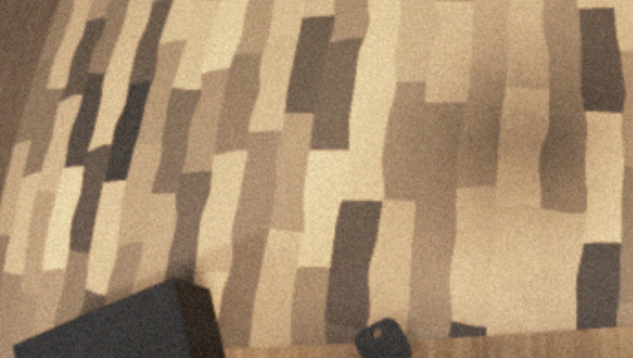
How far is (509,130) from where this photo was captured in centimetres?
24.6

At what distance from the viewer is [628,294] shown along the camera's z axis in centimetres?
20.8

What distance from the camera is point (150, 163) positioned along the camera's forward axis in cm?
30.4

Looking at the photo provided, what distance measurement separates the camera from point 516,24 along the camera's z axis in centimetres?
26.1

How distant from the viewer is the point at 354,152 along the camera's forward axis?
266mm

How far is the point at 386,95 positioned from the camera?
0.887 ft

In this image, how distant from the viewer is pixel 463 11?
0.893ft

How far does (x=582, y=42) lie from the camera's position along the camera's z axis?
24.8 centimetres
